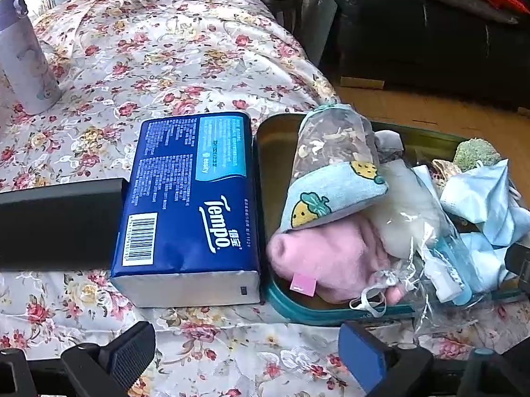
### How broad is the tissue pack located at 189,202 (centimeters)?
9.2 centimeters

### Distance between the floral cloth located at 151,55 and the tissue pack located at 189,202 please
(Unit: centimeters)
35.4 centimeters

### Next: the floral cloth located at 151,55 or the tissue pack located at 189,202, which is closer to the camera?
The tissue pack

